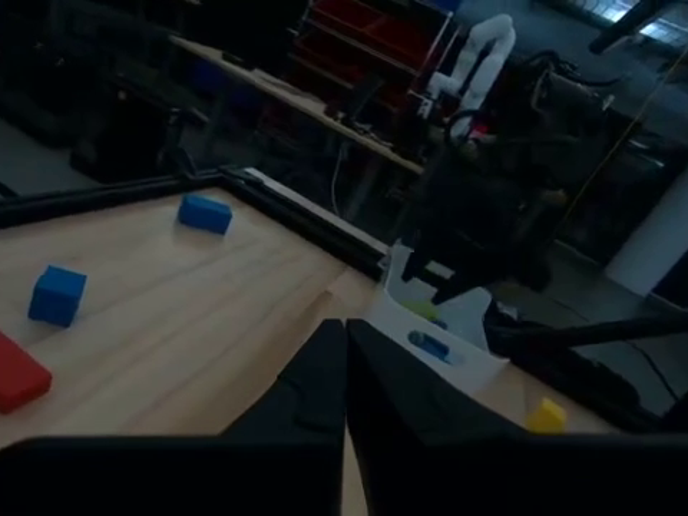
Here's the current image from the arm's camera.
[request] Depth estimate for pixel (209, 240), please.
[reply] About 22.1in.
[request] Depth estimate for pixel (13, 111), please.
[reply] About 97.4in.
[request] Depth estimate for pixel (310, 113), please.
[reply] About 106.2in.
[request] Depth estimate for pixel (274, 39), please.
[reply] About 143.1in.
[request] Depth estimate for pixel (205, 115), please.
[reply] About 138.2in.
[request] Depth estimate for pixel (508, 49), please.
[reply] About 90.2in.
